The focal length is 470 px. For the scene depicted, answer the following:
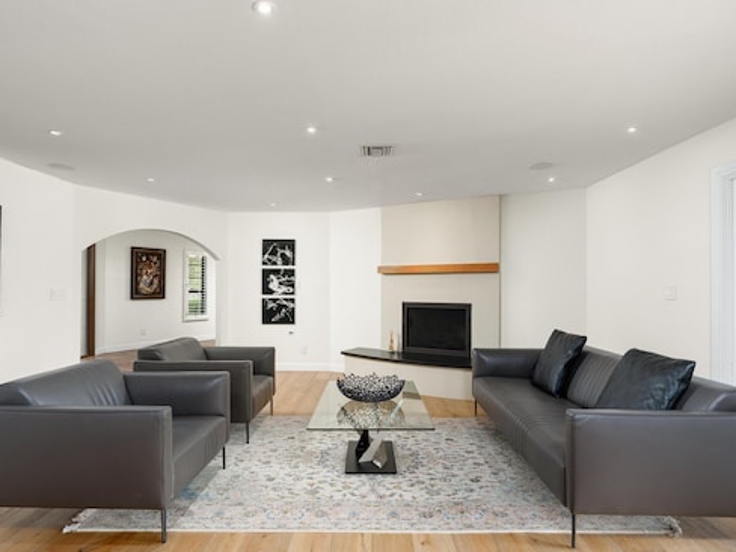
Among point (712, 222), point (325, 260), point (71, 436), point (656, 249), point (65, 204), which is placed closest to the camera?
point (71, 436)

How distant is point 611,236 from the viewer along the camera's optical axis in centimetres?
470

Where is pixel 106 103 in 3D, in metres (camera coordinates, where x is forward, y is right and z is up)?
(2.82, -1.56, 1.03)

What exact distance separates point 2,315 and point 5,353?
34cm

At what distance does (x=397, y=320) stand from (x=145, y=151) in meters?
3.71

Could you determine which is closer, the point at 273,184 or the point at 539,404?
the point at 539,404

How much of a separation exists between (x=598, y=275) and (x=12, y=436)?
199 inches

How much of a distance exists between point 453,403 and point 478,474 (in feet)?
6.56

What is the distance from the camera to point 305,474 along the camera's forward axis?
3.11 m

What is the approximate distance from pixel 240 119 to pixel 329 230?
3.96 meters

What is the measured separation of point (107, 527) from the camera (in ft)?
7.91

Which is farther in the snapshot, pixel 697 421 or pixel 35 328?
pixel 35 328

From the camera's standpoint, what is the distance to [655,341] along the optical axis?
3946mm

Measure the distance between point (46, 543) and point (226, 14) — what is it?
2571 millimetres

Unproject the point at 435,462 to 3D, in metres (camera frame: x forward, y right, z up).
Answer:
(3.33, 0.48, -1.34)

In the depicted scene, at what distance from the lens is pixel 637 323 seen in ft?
13.8

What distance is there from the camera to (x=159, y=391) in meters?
3.09

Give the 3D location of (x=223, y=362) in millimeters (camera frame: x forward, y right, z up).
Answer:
(3696, -1135, -686)

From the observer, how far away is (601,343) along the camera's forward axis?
4.89 m

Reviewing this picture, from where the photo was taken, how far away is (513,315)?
569cm

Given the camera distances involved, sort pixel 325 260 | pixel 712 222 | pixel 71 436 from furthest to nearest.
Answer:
1. pixel 325 260
2. pixel 712 222
3. pixel 71 436

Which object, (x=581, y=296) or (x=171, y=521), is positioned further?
(x=581, y=296)

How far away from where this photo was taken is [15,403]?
2.31 m
